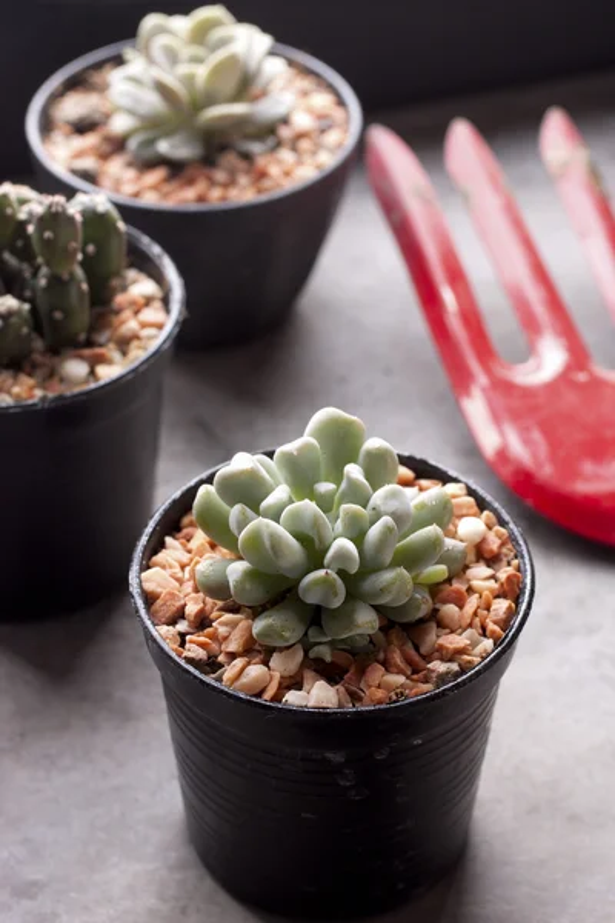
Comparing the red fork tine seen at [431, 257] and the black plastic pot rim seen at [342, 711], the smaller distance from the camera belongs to the black plastic pot rim.
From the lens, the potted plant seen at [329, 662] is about 42 cm away.
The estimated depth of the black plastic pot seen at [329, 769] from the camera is 41 cm.
